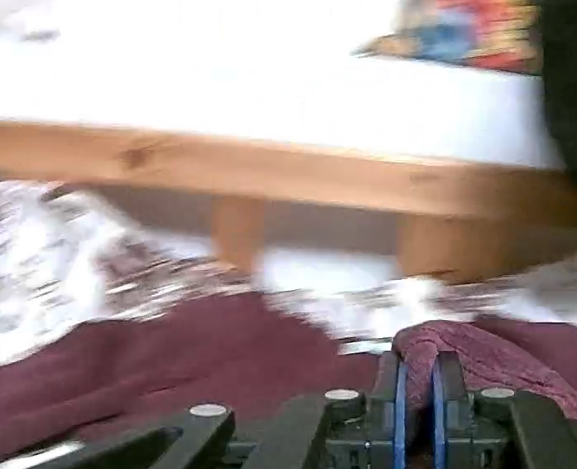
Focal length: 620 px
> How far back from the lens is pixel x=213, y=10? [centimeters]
58.5 centimeters.
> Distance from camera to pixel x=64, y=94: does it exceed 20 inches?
Yes.
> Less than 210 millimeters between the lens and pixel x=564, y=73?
No.
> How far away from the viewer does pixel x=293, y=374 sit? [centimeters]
43.6 centimeters.
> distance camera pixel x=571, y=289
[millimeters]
437 millimeters.
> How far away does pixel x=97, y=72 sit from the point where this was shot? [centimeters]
61.9 centimeters.
